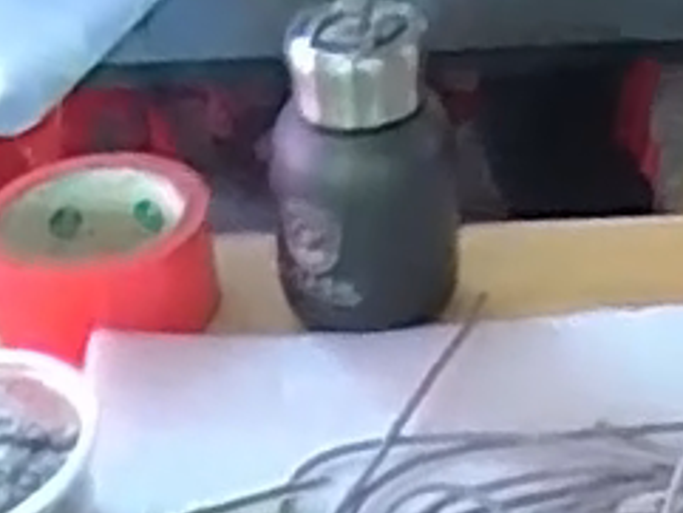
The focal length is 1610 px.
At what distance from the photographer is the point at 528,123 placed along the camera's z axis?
1.382 m

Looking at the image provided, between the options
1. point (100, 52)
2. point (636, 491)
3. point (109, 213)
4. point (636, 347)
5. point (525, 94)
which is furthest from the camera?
point (525, 94)

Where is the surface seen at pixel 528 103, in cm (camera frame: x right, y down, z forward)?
(15.7, -12.8, 137.8)

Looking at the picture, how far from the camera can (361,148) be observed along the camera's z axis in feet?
2.040

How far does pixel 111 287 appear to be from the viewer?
0.653 m

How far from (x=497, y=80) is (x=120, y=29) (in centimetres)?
60.2

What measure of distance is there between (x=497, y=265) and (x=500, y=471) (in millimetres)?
133

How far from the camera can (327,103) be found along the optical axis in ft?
2.015

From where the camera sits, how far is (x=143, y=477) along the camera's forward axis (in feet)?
1.869

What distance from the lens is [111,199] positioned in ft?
2.303

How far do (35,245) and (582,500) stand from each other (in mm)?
281

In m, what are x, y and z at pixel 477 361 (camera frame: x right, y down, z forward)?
(0.051, 0.039, 0.609)

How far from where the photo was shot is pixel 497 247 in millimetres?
671

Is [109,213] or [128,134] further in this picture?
[128,134]

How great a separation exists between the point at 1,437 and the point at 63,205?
0.198 meters

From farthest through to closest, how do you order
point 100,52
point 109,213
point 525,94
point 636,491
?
point 525,94 → point 100,52 → point 109,213 → point 636,491

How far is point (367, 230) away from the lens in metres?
0.629

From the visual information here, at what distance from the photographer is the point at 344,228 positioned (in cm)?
62.7

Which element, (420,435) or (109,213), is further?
(109,213)

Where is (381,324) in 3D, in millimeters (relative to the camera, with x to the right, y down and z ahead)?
(16, 27, 647)

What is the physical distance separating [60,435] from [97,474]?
0.035 m

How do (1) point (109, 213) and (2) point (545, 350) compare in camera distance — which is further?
(1) point (109, 213)

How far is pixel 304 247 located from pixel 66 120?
2.809 feet
